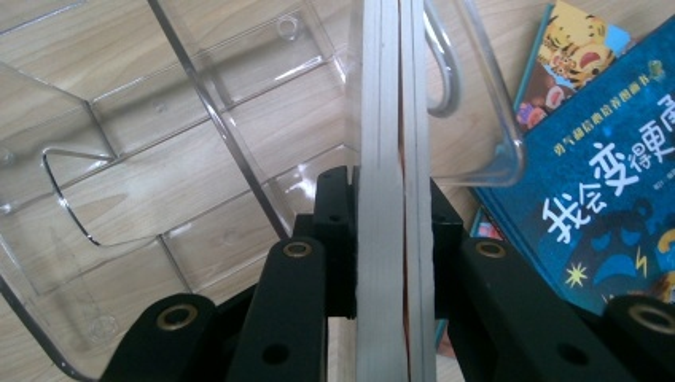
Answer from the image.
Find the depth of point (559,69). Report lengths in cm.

About 24.5 cm

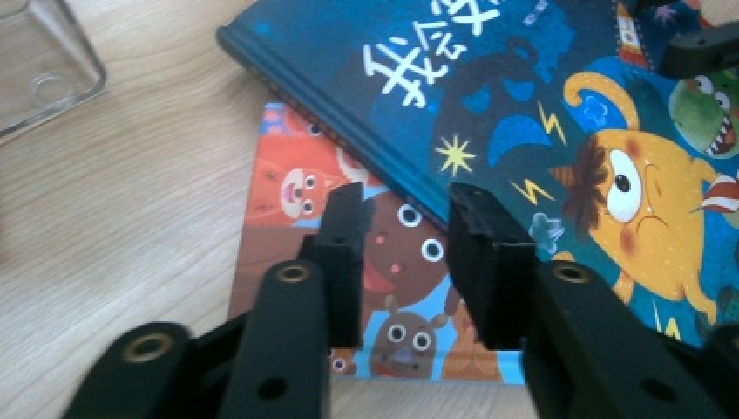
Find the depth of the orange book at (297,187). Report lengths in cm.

About 13.9 cm

